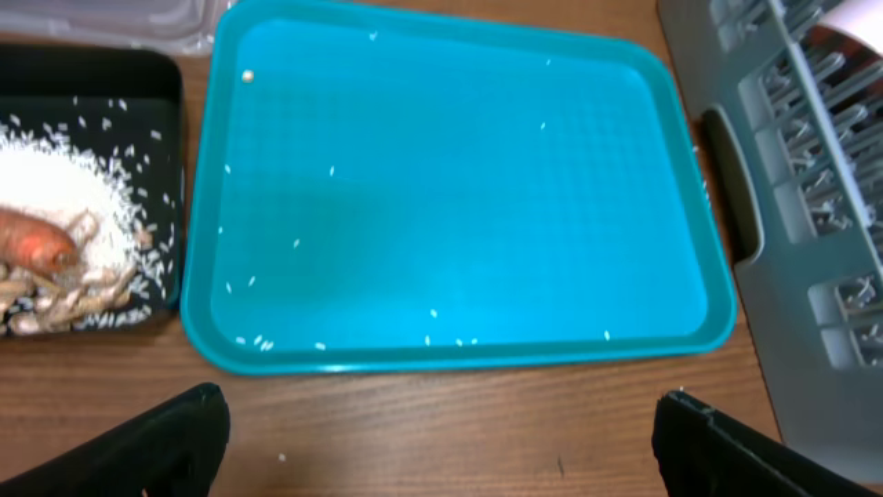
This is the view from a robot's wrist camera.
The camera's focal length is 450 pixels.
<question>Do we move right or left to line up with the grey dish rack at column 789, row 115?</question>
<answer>right</answer>
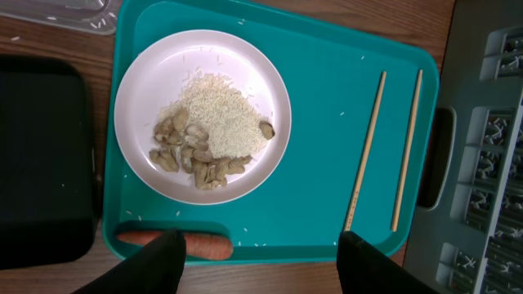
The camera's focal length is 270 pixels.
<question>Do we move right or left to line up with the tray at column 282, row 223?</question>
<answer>right</answer>
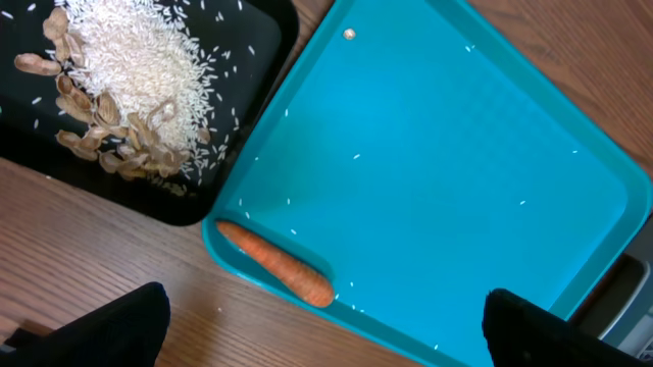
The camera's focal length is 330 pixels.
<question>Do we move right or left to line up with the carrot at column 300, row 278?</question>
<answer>left</answer>
